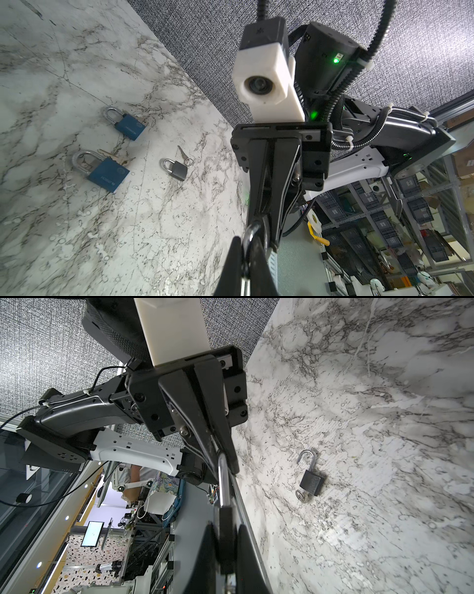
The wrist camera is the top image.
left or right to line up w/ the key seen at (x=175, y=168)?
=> Relative to the gripper, the key seen at (x=175, y=168) is on the left.
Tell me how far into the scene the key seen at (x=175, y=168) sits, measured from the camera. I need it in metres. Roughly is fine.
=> The camera is separated from the key seen at (x=175, y=168) by 0.33 m.
